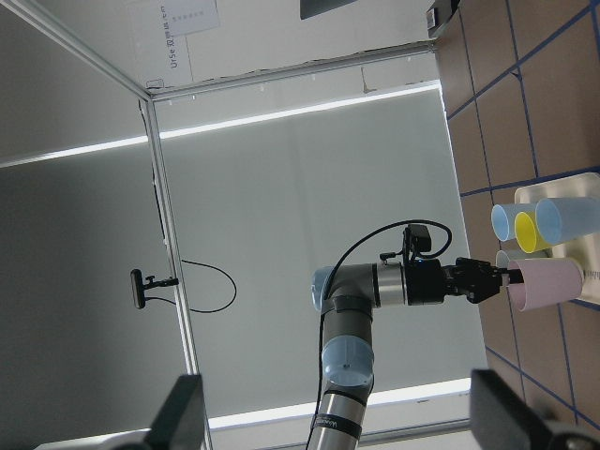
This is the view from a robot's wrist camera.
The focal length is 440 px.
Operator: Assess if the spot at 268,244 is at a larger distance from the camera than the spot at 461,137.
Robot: yes
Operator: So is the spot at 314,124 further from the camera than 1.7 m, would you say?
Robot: yes
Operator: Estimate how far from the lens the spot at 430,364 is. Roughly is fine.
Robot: around 2.3 m
